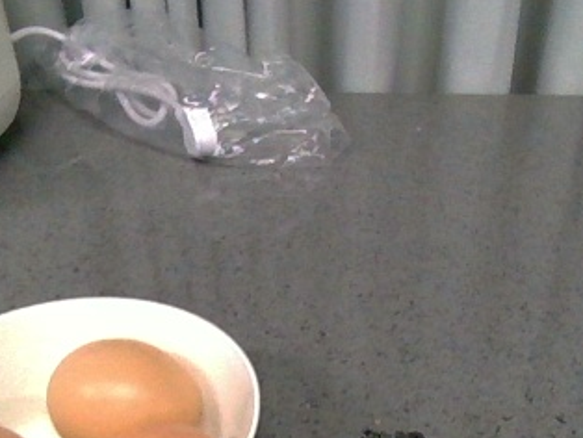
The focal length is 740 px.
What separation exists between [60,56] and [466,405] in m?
0.453

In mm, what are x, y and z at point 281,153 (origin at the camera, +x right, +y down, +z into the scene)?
(-7, -43, 501)

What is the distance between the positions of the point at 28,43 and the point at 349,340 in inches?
16.23

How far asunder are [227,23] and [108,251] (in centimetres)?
28.3

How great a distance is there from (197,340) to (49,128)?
0.353 m

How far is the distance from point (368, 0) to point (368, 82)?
70mm

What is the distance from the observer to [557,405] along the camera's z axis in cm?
29.0

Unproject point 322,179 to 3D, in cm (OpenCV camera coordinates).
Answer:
(2.0, -2.5, 48.8)

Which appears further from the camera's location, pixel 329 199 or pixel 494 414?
pixel 329 199

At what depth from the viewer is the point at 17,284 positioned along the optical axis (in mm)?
372

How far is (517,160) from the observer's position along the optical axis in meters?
0.520

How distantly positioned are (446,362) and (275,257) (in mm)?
119

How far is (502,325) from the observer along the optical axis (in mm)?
340

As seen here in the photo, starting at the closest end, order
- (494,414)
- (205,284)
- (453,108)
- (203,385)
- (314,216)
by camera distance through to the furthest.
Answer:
1. (203,385)
2. (494,414)
3. (205,284)
4. (314,216)
5. (453,108)

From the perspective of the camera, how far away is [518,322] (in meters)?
0.343

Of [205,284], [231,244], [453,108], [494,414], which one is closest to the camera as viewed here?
[494,414]

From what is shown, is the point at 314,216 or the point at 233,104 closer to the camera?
the point at 314,216

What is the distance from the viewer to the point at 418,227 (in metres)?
0.428

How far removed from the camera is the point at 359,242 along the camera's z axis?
41.1 cm

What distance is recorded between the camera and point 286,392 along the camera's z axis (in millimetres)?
298

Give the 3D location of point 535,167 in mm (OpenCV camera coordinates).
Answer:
(168, -35, 507)

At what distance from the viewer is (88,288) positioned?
0.368 meters
